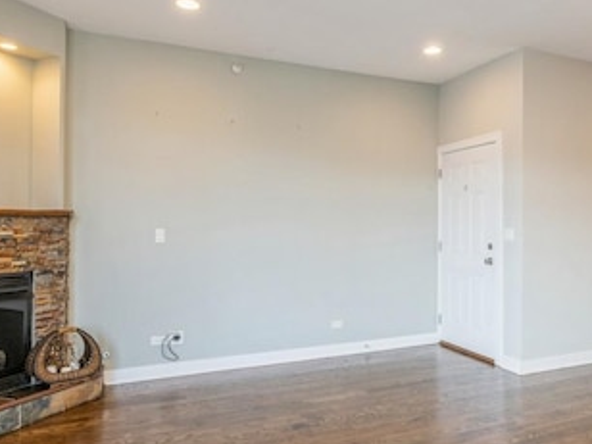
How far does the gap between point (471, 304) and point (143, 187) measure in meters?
3.24

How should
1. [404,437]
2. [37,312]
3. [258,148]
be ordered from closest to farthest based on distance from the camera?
[404,437]
[37,312]
[258,148]

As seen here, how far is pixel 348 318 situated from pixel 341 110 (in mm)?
2074

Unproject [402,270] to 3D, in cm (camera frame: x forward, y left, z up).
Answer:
(554, -115, -50)

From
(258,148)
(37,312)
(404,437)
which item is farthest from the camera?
(258,148)

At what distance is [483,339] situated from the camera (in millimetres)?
4944

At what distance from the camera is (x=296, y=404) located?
13.0 feet

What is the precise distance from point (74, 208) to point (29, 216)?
43 centimetres

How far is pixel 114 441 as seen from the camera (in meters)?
3.44

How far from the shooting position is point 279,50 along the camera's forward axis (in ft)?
15.8

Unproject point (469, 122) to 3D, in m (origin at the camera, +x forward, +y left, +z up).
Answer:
(5.15, -1.76, 1.00)

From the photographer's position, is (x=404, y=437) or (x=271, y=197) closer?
(x=404, y=437)

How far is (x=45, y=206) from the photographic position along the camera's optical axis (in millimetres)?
4423

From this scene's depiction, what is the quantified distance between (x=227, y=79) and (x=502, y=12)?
8.10ft

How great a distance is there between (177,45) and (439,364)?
3.69 meters

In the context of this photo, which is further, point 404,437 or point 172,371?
point 172,371

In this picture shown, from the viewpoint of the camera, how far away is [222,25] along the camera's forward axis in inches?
169

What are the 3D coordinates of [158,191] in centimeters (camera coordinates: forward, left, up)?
(480, 113, 27)

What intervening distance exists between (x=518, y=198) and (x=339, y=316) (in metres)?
2.06

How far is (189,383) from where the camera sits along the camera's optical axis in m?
4.58

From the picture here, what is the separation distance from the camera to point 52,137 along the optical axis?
4.39 metres

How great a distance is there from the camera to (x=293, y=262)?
5165 mm
